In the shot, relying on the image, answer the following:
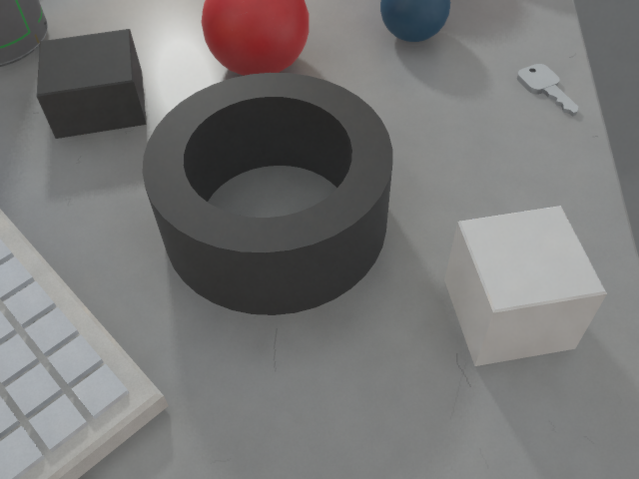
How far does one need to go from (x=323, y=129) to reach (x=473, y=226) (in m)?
0.094

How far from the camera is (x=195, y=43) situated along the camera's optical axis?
434mm

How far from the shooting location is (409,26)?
40.5 centimetres

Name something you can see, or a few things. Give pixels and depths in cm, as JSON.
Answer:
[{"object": "block", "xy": [91, 84], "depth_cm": 36.1}, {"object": "key", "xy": [545, 85], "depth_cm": 39.7}]

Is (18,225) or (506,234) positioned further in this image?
(18,225)

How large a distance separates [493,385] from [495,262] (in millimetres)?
55

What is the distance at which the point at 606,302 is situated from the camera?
0.310 metres

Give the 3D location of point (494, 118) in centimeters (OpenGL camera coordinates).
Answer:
(10.0, 6.9, -38.6)

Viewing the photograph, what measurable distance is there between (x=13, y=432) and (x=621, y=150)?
1427mm

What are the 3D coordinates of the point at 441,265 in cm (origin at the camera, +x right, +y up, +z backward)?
(5.8, -1.3, -32.4)

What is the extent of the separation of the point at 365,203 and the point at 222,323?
3.38 inches

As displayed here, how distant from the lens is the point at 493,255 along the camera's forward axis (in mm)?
271

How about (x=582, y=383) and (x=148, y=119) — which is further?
(x=148, y=119)

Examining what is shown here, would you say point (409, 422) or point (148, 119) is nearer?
point (409, 422)

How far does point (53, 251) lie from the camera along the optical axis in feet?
1.095

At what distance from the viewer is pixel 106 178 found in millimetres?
364

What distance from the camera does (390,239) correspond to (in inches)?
13.18

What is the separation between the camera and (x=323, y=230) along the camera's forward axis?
0.278 m
